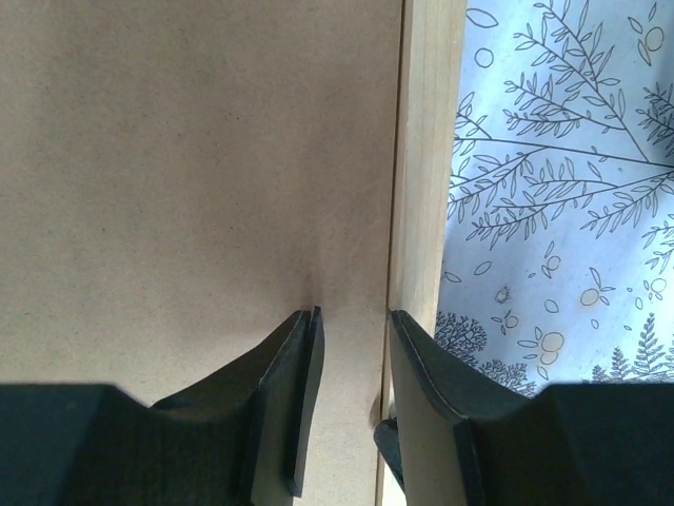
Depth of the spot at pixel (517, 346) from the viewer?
18.5 centimeters
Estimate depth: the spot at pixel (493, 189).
15.7 centimeters
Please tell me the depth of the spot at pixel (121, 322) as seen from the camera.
14.1 centimeters
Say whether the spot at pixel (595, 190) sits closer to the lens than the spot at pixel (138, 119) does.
no
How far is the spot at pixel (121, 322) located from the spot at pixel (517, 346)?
14.9 centimeters
